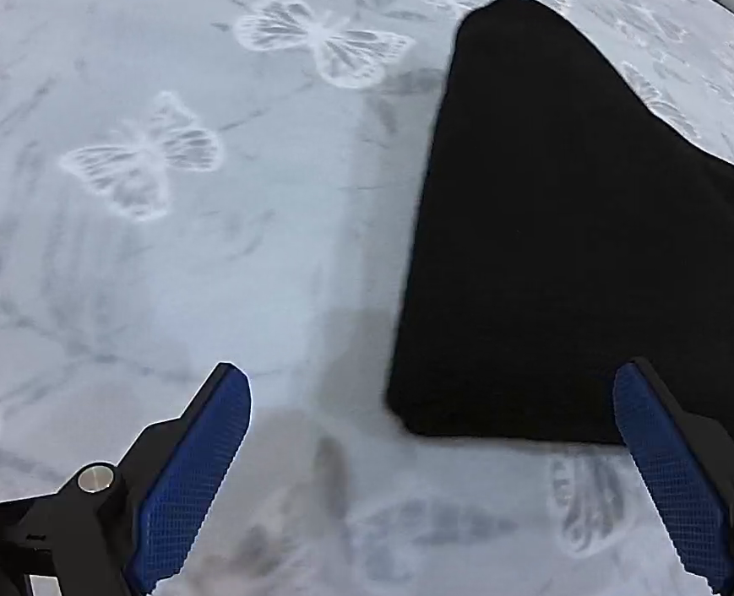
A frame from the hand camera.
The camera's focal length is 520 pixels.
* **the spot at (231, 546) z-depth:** 14.4 centimeters
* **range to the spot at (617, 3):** 52.6 centimeters
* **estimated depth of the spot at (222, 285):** 19.1 centimeters
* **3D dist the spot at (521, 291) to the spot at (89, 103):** 21.7 centimeters
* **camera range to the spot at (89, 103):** 21.7 centimeters
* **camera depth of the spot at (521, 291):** 19.2 centimeters
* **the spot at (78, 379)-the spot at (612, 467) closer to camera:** the spot at (78, 379)
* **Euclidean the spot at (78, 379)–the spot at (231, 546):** 7.3 centimeters
